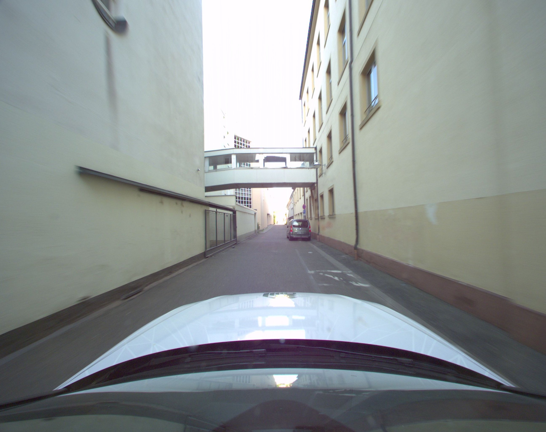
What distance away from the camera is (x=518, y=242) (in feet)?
7.86

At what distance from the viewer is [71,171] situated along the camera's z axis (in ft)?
10.2

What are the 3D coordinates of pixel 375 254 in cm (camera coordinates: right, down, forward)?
(301, 120, 625)

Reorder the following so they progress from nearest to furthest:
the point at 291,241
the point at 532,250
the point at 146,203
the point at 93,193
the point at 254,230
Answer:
the point at 532,250, the point at 93,193, the point at 146,203, the point at 291,241, the point at 254,230

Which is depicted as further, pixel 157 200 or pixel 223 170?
pixel 223 170

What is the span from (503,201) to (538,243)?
58 cm

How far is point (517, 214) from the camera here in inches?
94.3

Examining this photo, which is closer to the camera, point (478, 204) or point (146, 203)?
point (478, 204)

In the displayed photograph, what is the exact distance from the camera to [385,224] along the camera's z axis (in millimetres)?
5639

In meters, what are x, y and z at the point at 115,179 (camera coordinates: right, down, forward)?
(-3.09, -0.67, 3.92)

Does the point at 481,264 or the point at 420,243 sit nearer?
the point at 481,264

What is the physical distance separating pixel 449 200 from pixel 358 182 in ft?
13.7

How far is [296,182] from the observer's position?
15.6m

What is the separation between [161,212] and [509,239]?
6580 mm

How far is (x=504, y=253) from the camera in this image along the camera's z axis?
2.54 m

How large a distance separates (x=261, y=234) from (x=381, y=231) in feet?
69.8

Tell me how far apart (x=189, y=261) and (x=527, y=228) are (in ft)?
24.8

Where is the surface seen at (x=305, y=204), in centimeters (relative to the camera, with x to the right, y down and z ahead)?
(332, -117, 2374)

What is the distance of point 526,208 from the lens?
230 cm

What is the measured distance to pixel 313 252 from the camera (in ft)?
33.8

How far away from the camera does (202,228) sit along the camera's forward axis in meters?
8.27

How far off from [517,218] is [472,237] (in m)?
0.76

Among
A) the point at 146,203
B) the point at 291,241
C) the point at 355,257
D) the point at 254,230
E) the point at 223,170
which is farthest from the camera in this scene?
the point at 254,230
